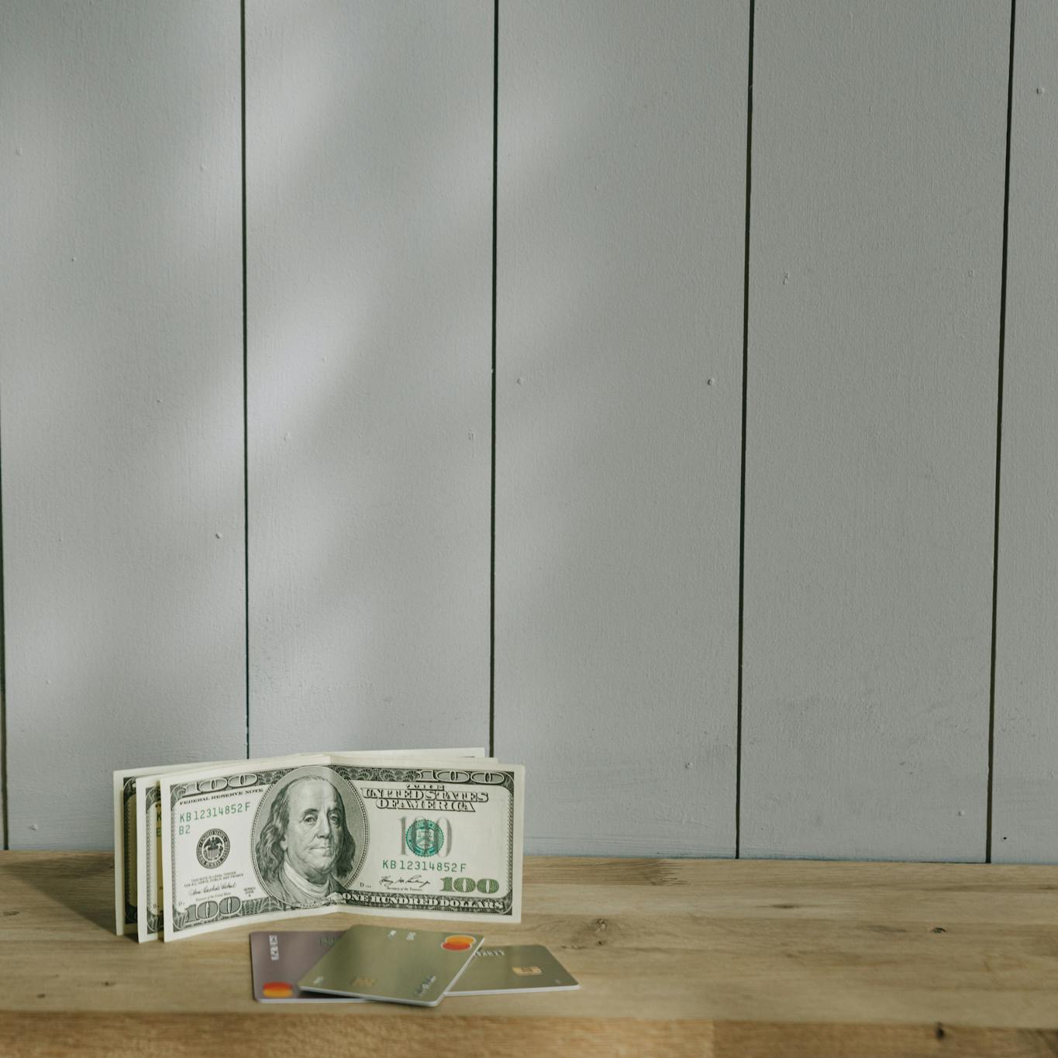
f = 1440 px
Longest side of the hundred dollar bill at (340, 839) — how long?
[A] 4.3 inches
[B] 6.1 inches
Answer:
B
Checking: how far is the hundred dollar bill at (340, 839) from my camera right now?
[A] 2.8 inches
[B] 24.8 inches
[C] 5.8 inches
[D] 12.0 inches
Answer:
B
